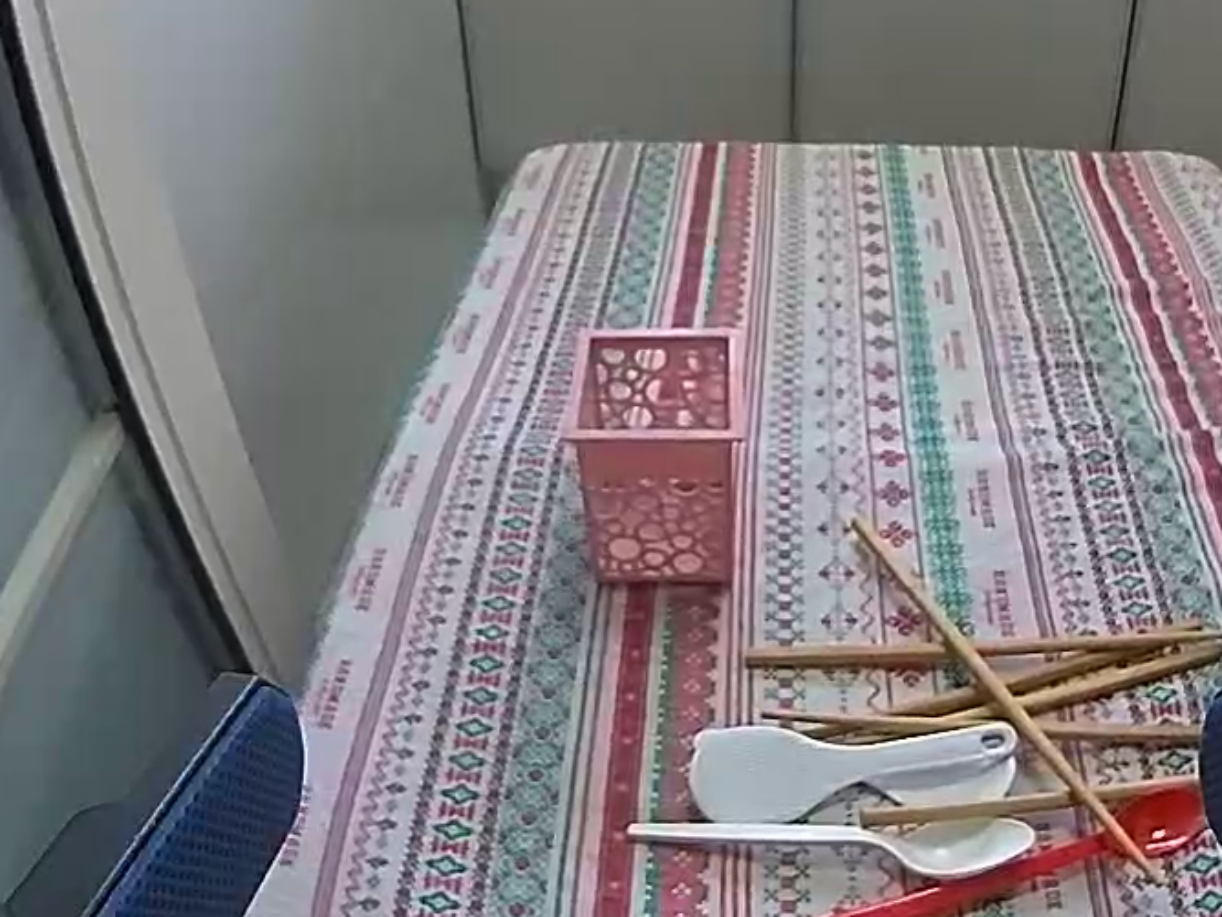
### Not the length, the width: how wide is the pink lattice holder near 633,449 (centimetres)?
7.1cm

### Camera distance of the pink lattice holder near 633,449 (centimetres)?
47.9cm

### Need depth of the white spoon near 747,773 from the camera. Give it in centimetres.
44.8cm

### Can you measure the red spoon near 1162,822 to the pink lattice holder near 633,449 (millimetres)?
278mm

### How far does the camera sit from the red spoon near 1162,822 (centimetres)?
42.5cm

